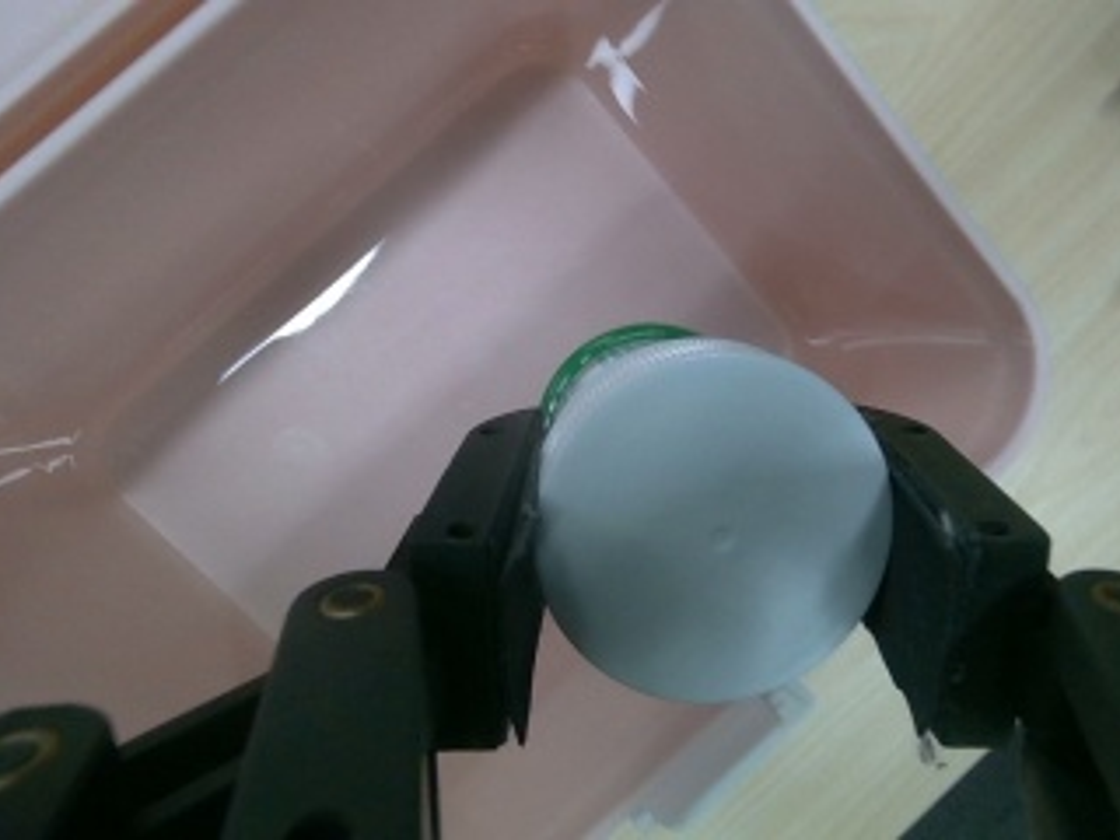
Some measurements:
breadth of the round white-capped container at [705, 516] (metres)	0.043
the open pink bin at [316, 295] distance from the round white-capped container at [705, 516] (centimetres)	20.1
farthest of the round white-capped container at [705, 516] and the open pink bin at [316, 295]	open pink bin
